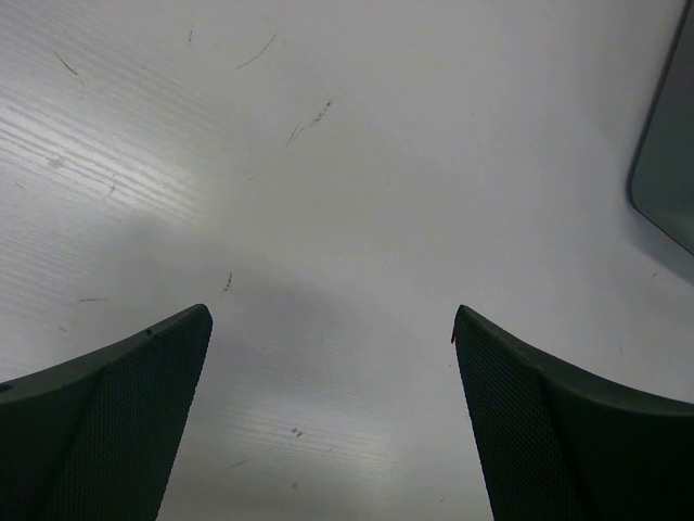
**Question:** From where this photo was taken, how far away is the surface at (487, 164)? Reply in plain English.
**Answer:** The camera is 14.0 in from the surface at (487, 164).

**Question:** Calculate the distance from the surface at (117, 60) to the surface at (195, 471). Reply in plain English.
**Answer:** That's roughly 9.9 in.

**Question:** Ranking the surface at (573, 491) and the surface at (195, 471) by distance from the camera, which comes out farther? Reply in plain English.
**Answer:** The surface at (195, 471) lies farther out.

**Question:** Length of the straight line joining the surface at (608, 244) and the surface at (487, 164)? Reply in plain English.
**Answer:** Around 7.3 in, point to point.

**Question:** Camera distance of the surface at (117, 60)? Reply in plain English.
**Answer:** Estimated at 9.2 in.

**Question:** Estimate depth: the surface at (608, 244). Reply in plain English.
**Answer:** About 17.2 in.

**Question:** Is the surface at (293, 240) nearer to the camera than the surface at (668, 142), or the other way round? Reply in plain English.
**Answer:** The nearer one is the surface at (293, 240).

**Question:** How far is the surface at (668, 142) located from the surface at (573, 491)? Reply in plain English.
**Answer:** Around 18.3 in.

